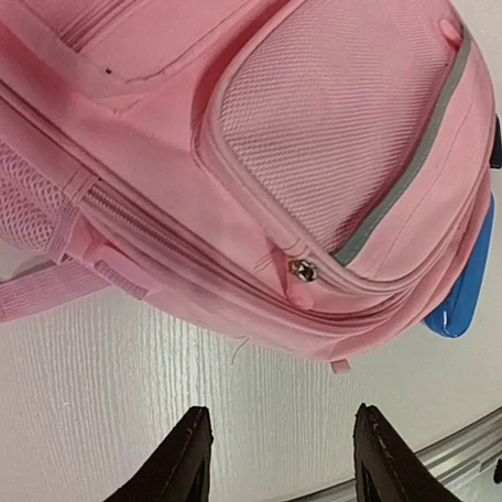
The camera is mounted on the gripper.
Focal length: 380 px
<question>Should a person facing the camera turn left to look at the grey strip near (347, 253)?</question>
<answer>Yes</answer>
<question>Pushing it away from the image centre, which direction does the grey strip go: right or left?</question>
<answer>Right</answer>
